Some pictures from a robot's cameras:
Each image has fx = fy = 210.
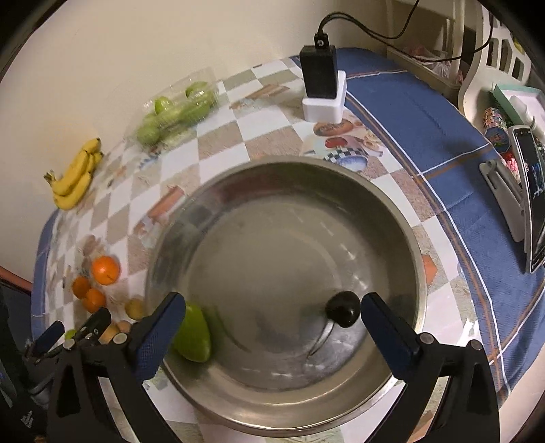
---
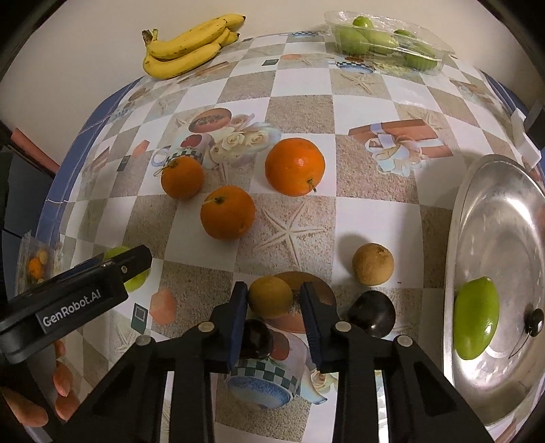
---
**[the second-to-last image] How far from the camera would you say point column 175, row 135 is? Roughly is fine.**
0.31 m

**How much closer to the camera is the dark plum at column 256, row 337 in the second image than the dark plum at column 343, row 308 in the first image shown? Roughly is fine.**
0.03 m

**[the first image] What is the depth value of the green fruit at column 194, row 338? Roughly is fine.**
0.14 m

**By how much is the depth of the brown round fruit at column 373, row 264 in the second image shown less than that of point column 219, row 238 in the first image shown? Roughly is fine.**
0.10 m

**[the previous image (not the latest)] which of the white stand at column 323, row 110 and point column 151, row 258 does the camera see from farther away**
the white stand at column 323, row 110

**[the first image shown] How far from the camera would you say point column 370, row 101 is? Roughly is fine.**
0.23 m

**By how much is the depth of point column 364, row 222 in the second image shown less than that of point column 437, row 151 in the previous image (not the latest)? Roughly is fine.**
0.05 m

